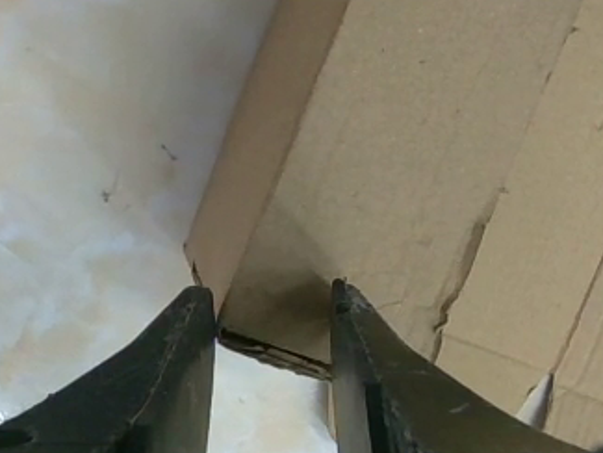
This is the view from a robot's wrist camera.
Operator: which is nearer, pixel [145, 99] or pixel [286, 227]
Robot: Pixel [286, 227]
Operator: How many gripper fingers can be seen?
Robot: Two gripper fingers can be seen.
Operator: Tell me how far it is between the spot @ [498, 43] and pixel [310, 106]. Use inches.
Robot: 1.6 inches
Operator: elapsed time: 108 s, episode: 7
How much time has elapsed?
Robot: The elapsed time is 108 seconds.
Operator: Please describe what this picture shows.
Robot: Two dark gripper fingers reach in from the bottom edge, on either side of the end of a folded piece of brown cardboard. More cardboard with creases and a torn-looking edge lies to the right. The surface on the left is pale with faint beige and grey patches.
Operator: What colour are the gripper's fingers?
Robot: The gripper's fingers are dark grey or black.
